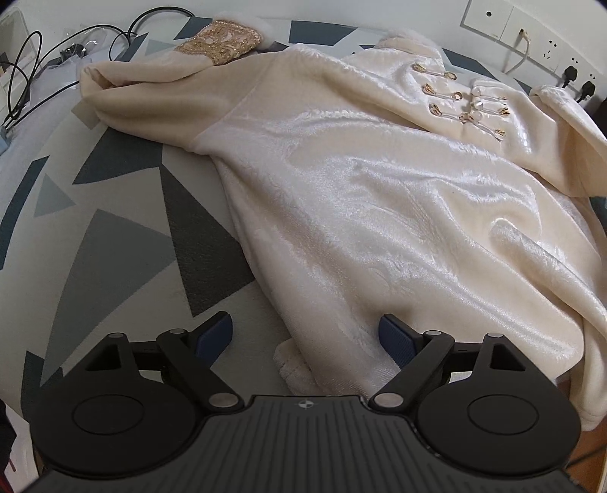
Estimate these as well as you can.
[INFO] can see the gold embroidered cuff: Y
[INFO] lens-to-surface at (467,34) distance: 33 cm
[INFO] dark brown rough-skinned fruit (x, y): no dark brown rough-skinned fruit in view
